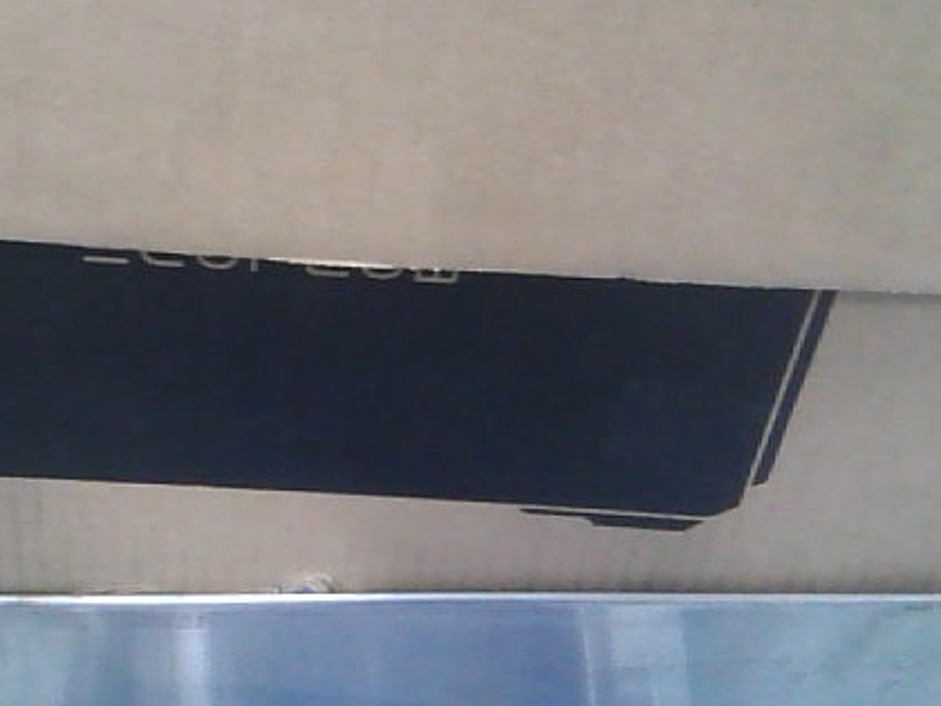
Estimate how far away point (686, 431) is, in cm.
27.1
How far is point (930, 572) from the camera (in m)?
0.29
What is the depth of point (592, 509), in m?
0.28
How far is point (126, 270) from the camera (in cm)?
24.6
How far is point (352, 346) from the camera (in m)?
0.26
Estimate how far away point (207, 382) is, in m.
0.26
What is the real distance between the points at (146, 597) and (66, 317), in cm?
8.8
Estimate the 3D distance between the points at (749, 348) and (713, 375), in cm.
1.0
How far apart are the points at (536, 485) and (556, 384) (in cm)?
3.2
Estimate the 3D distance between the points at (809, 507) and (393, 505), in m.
0.11
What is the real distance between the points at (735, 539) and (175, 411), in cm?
14.9
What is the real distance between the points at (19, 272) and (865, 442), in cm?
20.6
